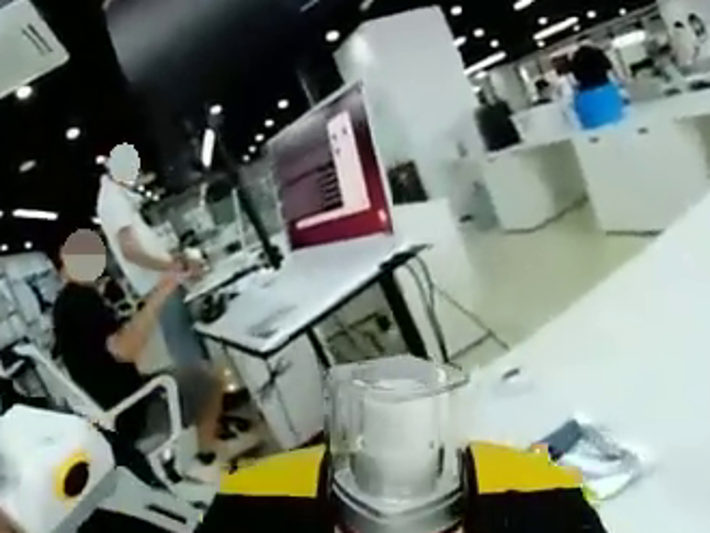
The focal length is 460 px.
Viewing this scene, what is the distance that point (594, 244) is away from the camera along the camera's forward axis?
2795mm

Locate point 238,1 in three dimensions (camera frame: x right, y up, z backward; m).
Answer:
(-0.183, 0.394, -0.587)

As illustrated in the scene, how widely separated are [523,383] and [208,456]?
1713mm

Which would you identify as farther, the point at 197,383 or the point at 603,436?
the point at 197,383

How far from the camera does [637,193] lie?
245.8 centimetres

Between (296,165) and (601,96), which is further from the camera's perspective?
(601,96)

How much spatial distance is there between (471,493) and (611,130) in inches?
115.91

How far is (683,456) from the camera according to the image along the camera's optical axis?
28.7cm

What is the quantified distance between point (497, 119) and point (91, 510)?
149.12 inches

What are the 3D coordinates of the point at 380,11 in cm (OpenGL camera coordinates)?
(24.0, 283.8, -453.2)

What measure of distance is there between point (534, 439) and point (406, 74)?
15.129ft

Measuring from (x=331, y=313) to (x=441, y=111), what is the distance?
14.401 feet

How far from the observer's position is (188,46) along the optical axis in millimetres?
679

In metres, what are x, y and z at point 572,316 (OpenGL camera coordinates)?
(0.315, -0.075, -0.608)

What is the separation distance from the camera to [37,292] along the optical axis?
4.342 meters

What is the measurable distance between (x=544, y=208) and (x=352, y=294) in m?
3.485

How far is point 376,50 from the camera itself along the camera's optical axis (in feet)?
14.487

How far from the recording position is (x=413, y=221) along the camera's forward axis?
84.49 inches

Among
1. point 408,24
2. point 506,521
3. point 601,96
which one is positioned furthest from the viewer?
point 408,24

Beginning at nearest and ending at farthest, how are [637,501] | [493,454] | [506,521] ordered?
[506,521]
[493,454]
[637,501]

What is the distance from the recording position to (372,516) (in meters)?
0.085

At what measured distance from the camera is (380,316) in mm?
2311
